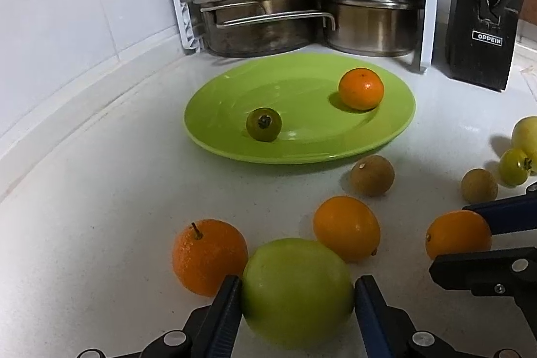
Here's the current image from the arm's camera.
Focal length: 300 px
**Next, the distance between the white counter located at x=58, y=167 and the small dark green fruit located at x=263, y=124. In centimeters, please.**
approx. 25.5 centimeters

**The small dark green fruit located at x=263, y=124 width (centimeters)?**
approx. 2.8 centimeters

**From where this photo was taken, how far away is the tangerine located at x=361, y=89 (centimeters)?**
approx. 24.7 centimeters

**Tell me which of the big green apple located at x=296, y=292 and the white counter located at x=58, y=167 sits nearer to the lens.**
the big green apple

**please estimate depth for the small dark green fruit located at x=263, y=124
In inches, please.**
approx. 8.7 inches

